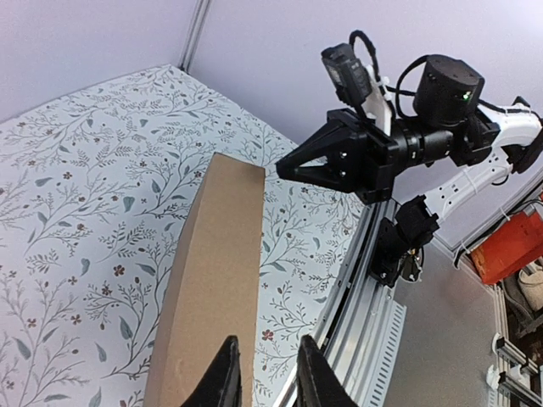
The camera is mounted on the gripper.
Q: Which direction and how far sideways to align the fingertips with the cardboard at (212, 292)? Round it.
A: left by 4 centimeters
Q: Tell me how much farther the gripper must advance to line up with the cardboard at (212, 292). Round it.
A: 10 centimeters
